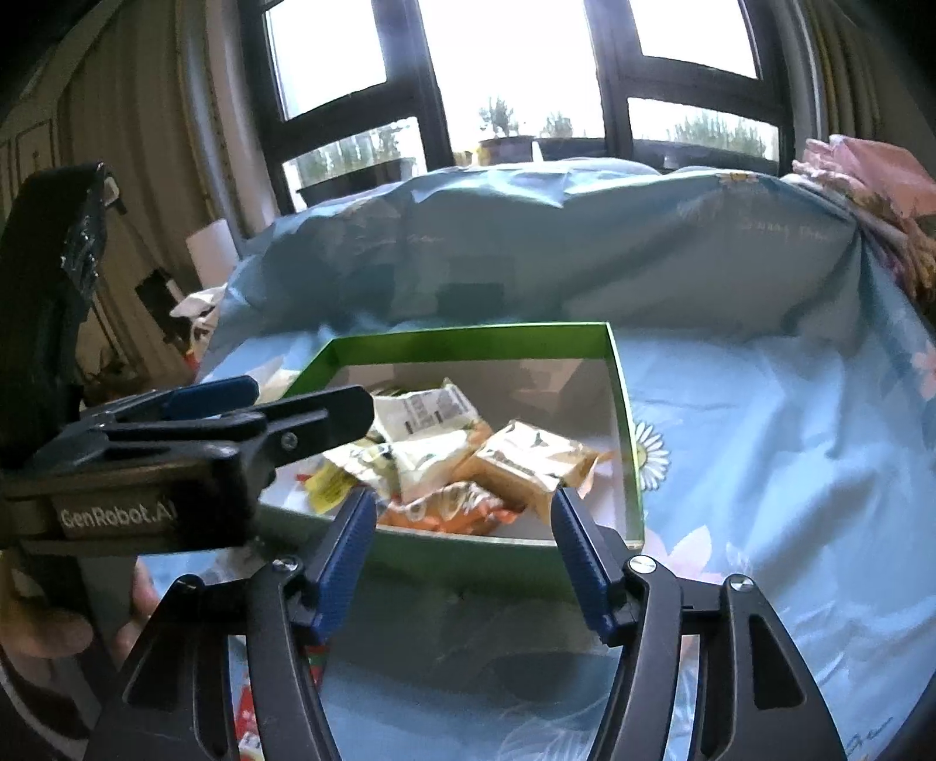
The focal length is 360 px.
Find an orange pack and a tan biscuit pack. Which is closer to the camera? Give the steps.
Orange pack: at (450, 516), depth: about 18.5 cm
Tan biscuit pack: at (526, 460), depth: about 22.3 cm
Comparison: 18.5 < 22.3
Closer: orange pack
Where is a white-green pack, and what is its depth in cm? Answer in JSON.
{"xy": [422, 410], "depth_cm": 24.0}
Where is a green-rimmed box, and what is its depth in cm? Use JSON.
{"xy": [468, 336], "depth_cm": 31.1}
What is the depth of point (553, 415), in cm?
30.1
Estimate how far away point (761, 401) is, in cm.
24.5
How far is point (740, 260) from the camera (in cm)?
33.9
